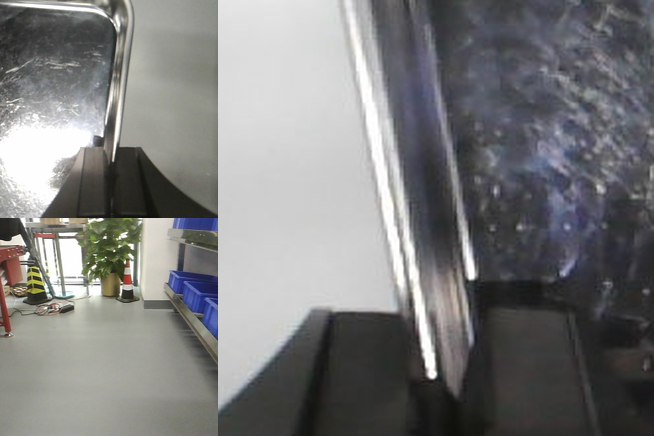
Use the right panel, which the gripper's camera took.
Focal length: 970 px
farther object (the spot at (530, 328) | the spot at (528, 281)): the spot at (528, 281)
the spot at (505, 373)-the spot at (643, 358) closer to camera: the spot at (505, 373)
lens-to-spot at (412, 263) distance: 0.144 metres
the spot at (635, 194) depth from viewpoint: 0.165 metres
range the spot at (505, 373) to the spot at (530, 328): 0.010 metres
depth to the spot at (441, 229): 0.160 metres
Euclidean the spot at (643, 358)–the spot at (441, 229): 0.042 metres
